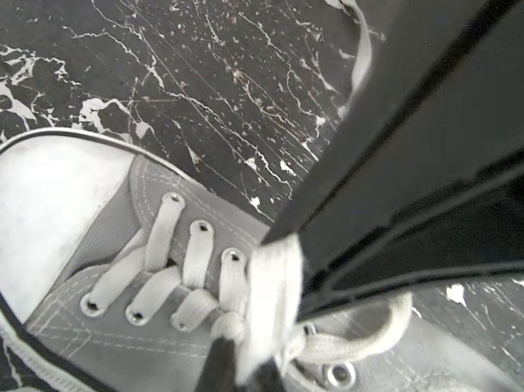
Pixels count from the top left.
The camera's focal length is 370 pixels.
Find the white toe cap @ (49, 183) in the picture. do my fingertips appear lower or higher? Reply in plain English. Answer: In the picture, the fingertips appear lower than the white toe cap @ (49, 183).
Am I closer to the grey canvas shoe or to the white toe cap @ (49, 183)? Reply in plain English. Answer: Of the grey canvas shoe and the white toe cap, the one closer to the gripper's fingertips is the grey canvas shoe.
